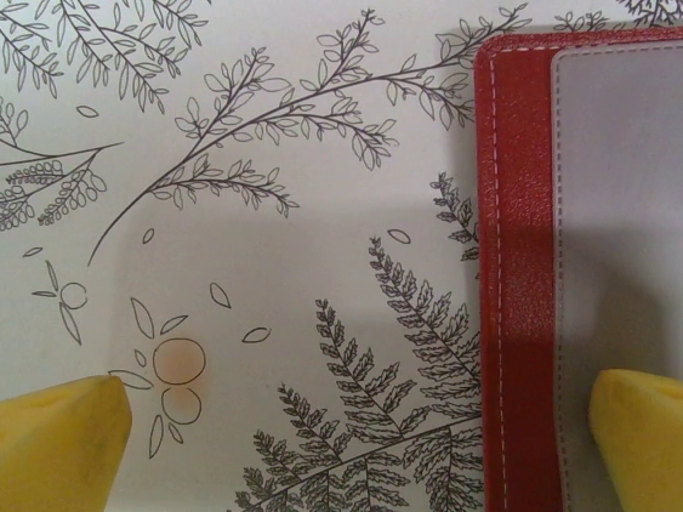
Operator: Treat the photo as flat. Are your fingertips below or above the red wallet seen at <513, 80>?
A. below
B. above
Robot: A.
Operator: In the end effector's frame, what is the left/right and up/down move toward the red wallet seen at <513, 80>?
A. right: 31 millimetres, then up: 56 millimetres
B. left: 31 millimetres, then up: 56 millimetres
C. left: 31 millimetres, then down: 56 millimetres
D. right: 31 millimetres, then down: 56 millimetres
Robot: A.
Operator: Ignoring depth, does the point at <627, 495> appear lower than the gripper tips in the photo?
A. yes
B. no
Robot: A.
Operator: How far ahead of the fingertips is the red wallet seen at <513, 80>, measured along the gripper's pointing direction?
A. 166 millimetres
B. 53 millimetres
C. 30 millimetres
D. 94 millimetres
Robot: C.
